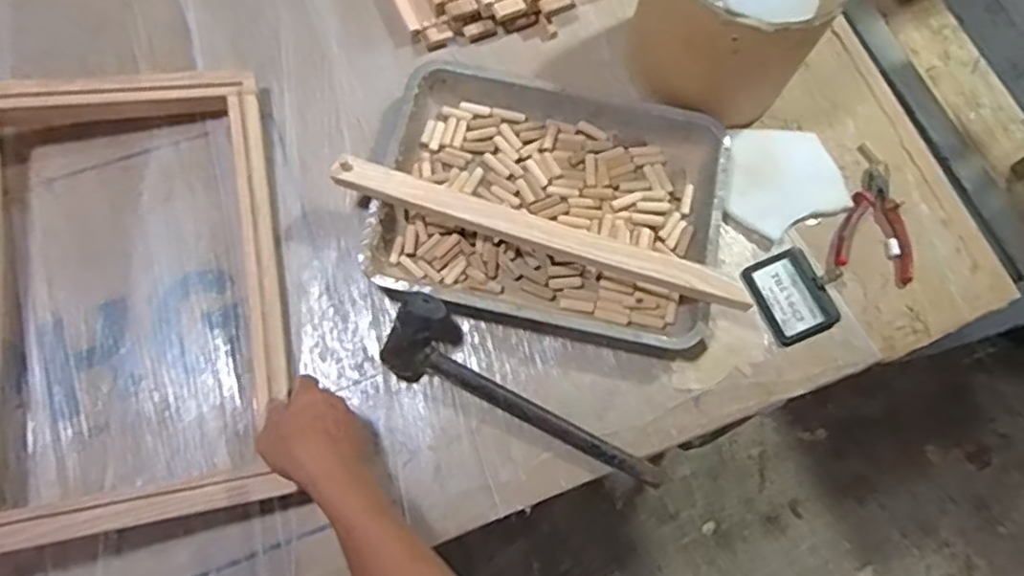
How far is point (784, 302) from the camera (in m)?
0.763
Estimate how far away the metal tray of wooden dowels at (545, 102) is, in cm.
75.9
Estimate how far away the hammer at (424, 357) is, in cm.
67.6
